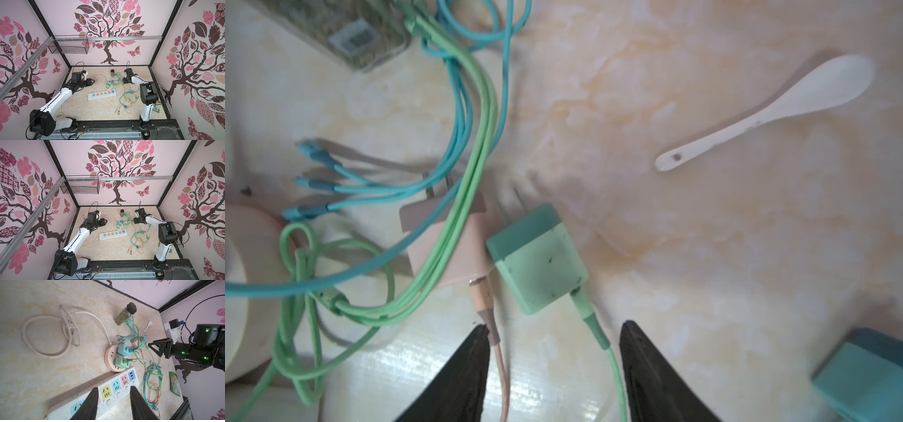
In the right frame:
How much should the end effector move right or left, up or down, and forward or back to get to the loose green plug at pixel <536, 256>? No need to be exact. 8 millimetres to the left, 8 millimetres up and 36 millimetres forward to reach the loose green plug at pixel <536, 256>.
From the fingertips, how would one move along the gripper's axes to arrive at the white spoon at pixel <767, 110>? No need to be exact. Head 132 millimetres to the right, 69 millimetres up and 89 millimetres forward.
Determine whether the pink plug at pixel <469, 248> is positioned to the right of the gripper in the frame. No
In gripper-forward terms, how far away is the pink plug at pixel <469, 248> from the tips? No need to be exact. 40 millimetres or so.
